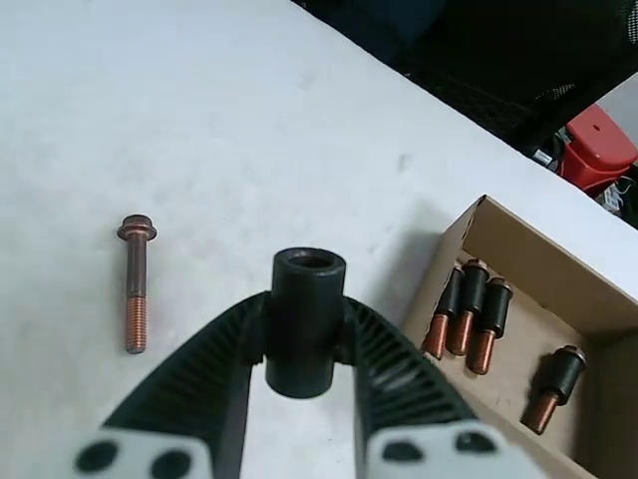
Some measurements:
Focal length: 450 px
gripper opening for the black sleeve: 2 centimetres
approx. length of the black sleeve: 4 centimetres
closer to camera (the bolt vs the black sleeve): the black sleeve
